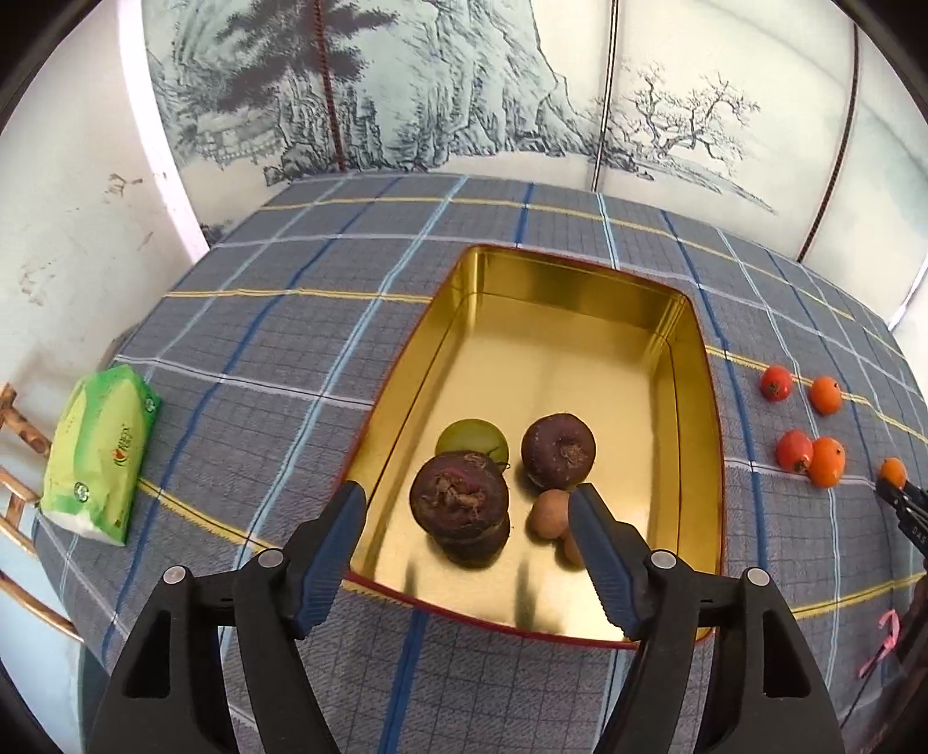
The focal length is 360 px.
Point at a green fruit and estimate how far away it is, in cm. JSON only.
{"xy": [471, 435], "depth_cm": 17.4}
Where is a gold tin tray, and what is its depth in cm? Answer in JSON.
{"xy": [649, 371], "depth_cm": 24.3}
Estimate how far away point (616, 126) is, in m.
0.449
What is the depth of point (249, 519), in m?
0.176
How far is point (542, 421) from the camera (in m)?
0.183
